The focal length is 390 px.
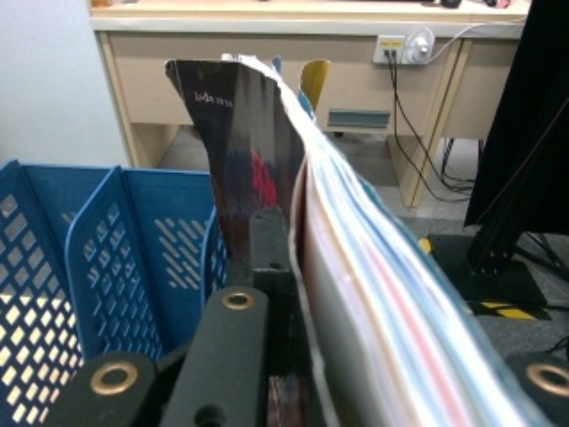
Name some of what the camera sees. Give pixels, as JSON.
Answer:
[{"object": "magazine", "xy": [342, 267]}]

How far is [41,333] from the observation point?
31.7 centimetres

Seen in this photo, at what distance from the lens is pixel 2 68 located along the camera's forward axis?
1330mm

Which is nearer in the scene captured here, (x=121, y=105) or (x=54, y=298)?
(x=54, y=298)

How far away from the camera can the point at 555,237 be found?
1502mm

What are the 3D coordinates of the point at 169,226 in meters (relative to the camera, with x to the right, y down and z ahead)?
(-0.094, 0.011, 0.310)

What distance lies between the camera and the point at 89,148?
1.540 meters

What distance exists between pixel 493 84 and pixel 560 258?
2.145 feet

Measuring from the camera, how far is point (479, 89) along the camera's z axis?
51.52 inches

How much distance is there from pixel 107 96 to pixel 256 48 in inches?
23.28

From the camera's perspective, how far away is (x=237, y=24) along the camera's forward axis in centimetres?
119.1

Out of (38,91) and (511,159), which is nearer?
(511,159)

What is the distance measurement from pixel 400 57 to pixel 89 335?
4.067ft

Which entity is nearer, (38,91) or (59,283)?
(59,283)

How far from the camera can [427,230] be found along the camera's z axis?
1524 mm

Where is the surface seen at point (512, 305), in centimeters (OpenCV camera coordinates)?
(70.9, 28.6, 125.6)

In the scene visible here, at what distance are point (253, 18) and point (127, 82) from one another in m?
0.527

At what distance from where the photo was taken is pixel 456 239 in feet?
4.789
